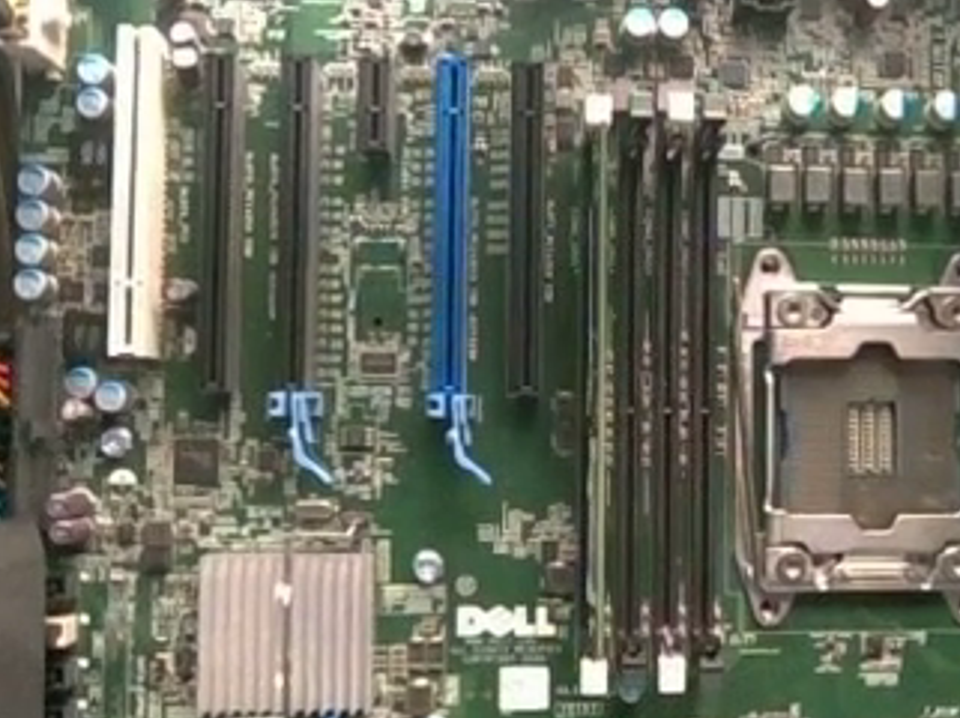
From where the picture was taken, the grey heatsink near (288, 617) is about 31.2 centimetres away.
From where the picture was taken, the CPU socket is about 33.1 centimetres away.
From where the picture was taken, the motherboard is about 32.9 centimetres away.
The estimated width of the grey heatsink near (288, 617) is 4.5 centimetres.
The CPU socket near (865, 474) and the grey heatsink near (288, 617) are 16.3 centimetres apart.
